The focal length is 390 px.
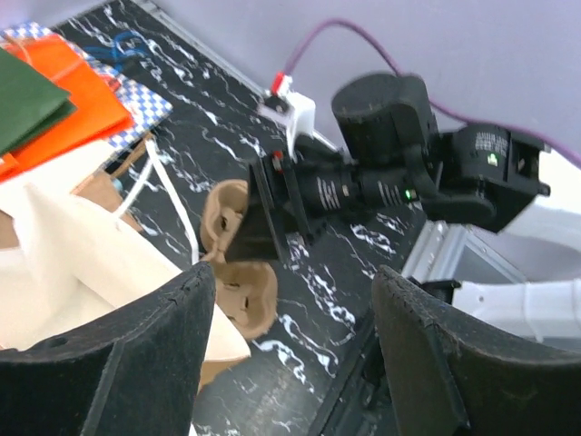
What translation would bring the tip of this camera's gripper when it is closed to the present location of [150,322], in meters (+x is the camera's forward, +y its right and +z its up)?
(-0.062, -0.032, -0.004)

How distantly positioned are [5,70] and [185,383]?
0.581 meters

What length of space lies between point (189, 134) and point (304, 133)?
0.340 m

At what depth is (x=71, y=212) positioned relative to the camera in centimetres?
30.8

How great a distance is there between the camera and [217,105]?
2.340 ft

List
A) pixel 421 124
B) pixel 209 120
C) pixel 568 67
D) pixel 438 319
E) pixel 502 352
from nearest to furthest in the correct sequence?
pixel 502 352, pixel 438 319, pixel 421 124, pixel 568 67, pixel 209 120

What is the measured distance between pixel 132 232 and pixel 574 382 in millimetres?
287

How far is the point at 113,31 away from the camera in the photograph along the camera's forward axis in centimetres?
70.9

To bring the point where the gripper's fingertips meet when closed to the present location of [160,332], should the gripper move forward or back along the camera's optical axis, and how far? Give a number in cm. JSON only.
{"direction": "back", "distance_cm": 5.9}

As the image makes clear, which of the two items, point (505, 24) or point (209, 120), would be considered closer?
point (505, 24)

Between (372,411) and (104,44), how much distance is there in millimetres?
742

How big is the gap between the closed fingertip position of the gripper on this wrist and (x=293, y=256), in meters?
0.481

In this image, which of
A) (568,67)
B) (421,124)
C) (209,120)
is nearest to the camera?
(421,124)

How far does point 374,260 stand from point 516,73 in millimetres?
354

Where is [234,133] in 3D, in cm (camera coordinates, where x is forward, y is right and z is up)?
(69.8, -9.8, 14.8)

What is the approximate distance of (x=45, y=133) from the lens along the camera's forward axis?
0.518m

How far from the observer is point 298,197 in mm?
352

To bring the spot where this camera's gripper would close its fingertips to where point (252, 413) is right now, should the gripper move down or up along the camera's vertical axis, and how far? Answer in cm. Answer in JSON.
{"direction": "down", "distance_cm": 23.4}

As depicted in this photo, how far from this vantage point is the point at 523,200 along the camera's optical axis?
28.9 centimetres

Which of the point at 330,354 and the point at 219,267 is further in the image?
the point at 330,354

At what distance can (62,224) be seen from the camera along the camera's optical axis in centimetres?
33.2

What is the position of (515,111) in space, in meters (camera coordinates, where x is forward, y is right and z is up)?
(0.578, 0.337, 0.160)

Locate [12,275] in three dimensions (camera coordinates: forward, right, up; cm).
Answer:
(28.6, -20.3, -4.2)

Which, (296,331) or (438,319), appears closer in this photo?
(438,319)

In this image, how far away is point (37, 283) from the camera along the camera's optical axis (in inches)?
12.97

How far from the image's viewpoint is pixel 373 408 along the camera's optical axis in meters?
0.561

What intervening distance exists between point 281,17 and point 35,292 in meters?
0.576
